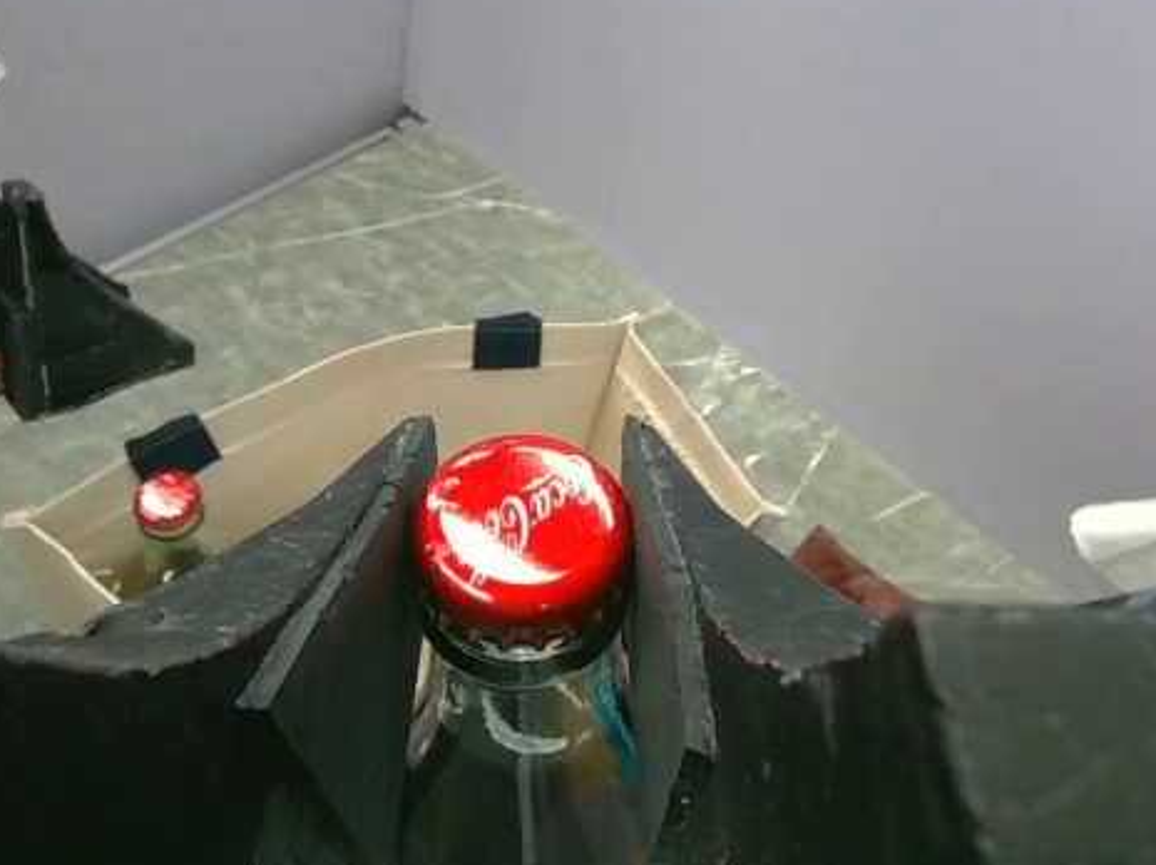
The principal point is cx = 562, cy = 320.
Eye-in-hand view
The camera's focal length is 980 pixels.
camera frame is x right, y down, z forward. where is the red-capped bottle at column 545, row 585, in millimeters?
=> (-1, 23, 84)
